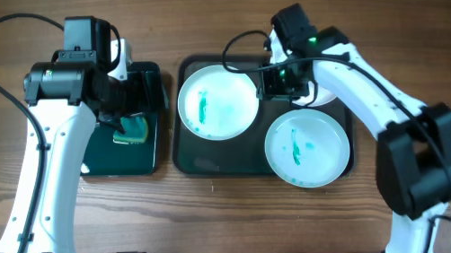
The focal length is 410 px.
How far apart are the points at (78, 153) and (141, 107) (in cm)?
19.7
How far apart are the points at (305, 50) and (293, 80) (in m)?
0.13
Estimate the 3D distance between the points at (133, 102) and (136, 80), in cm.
3.6
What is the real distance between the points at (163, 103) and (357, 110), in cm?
31.1
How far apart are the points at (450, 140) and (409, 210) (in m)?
0.10
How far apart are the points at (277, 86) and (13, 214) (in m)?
0.51
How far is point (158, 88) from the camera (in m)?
0.68
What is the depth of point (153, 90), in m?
0.68
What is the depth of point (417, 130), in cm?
51.5
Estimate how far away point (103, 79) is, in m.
0.53
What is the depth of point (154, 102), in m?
0.68
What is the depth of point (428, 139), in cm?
53.4
